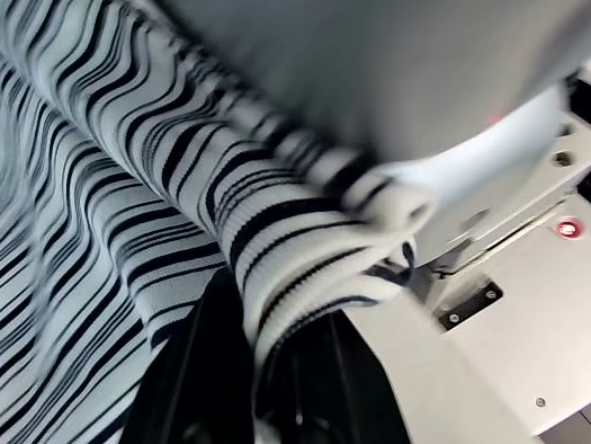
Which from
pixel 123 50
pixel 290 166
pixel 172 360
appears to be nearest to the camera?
pixel 172 360

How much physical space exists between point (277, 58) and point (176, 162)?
1.54 inches

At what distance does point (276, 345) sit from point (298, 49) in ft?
0.242

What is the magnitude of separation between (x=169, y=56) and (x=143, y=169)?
3.7 centimetres

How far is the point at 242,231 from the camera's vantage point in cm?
6.8

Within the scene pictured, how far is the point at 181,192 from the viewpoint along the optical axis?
0.090 metres

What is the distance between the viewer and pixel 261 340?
0.194 ft

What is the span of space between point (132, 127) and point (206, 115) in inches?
0.92

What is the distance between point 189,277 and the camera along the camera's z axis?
3.72 inches

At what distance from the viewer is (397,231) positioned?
0.065 metres

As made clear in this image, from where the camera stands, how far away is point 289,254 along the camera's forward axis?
2.39 inches

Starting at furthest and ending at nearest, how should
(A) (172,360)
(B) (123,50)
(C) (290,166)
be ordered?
(B) (123,50) → (C) (290,166) → (A) (172,360)

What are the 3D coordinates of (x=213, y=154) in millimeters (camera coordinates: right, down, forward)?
(-21, -17, 89)

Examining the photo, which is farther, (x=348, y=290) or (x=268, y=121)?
(x=268, y=121)

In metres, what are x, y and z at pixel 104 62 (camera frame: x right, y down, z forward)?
(-0.060, -0.049, 0.108)

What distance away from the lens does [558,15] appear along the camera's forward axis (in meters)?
0.107

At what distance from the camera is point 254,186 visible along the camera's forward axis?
0.250 ft

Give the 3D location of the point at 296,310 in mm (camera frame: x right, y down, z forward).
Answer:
(0, 16, 60)

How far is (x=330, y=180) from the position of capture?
74 millimetres

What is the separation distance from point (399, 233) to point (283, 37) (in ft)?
0.202

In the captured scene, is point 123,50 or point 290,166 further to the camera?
point 123,50

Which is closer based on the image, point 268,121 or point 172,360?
point 172,360

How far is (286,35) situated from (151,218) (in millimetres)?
63
